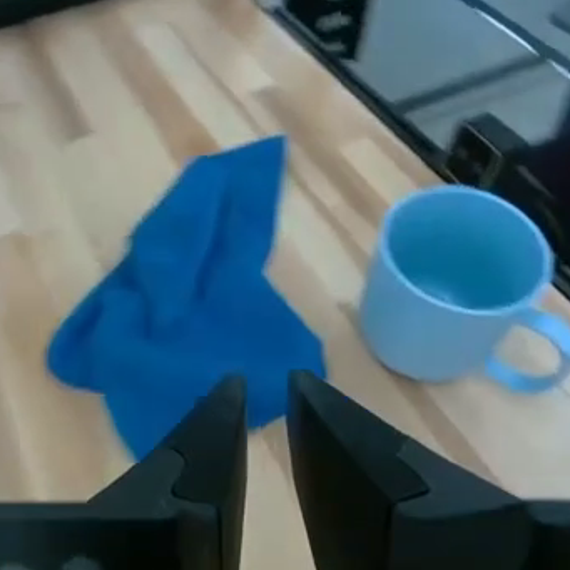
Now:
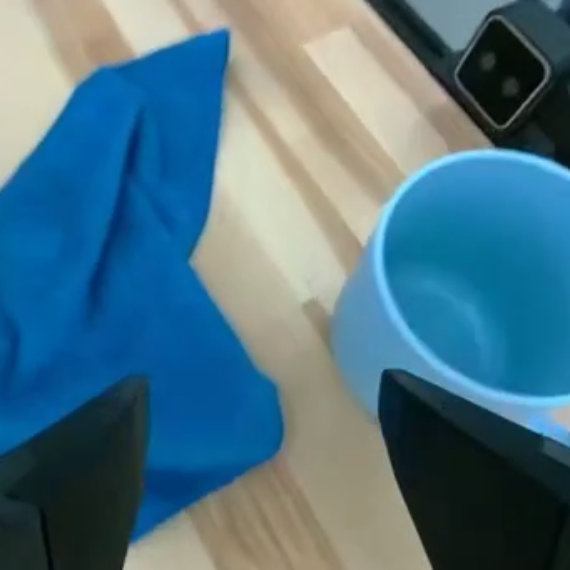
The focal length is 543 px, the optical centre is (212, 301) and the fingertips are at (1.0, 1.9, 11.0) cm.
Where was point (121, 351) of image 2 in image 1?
[218, 322]
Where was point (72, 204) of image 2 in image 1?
[185, 236]
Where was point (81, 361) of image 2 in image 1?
[192, 327]
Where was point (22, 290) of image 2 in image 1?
[156, 282]
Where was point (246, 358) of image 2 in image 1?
[302, 326]
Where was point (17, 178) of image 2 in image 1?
[146, 221]
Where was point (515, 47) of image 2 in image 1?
[478, 143]
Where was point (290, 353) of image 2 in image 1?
[330, 328]
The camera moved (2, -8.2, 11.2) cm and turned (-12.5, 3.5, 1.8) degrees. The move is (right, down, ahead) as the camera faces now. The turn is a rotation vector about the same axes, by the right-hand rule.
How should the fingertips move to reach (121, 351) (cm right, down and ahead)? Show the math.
In image 1: (218, 322)
Lens distortion: small
Corrected for the turn = (218, 322) rotated by (12.5, -3.5, -1.8) degrees = (183, 203)
Disparity in y = 203 - 351 = -148 px
Pixels from centre = 203 - 301 = -98 px
Depth = (focal length * move down - pixels from centre * move ahead) / disparity = (543 * (-8.2) - (-98) * 11.2) / (-148) = (-4452.6 - (-1097.6)) / (-148) = -3355 / (-148) = 22.7 cm
Right of the camera = (x - centre x) * depth / focal length = (121 - 212) * 22.7 / 543 = -3.8 cm
Down from the camera = (y - centre y) * depth / focal length = (351 - 301) * 22.7 / 543 = 2.1 cm
From the fingertips = (right, down, depth) - fingertips = (-3.8, 2.1, 22.7) - (1.0, 1.9, 11.0) = (-4.8, 0.2, 11.7) cm
Between the fingers? no
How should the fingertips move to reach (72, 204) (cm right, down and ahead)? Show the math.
In image 1: (185, 236)
Lens distortion: small
Corrected for the turn = (185, 236) rotated by (12.5, -3.5, -1.8) degrees = (145, 111)
Disparity in y = 111 - 204 = -93 px
Pixels from centre = 111 - 301 = -190 px
Depth = (focal length * move down - pixels from centre * move ahead) / disparity = (543 * (-8.2) - (-190) * 11.2) / (-93) = (-4452.6 - (-2128)) / (-93) = -2324.6 / (-93) = 25.0 cm
Right of the camera = (x - centre x) * depth / focal length = (72 - 212) * 25.0 / 543 = -6.4 cm
Down from the camera = (y - centre y) * depth / focal length = (204 - 301) * 25.0 / 543 = -4.5 cm
From the fingertips = (right, down, depth) - fingertips = (-6.4, -4.5, 25.0) - (1.0, 1.9, 11.0) = (-7.4, -6.4, 14.0) cm
Between the fingers? no
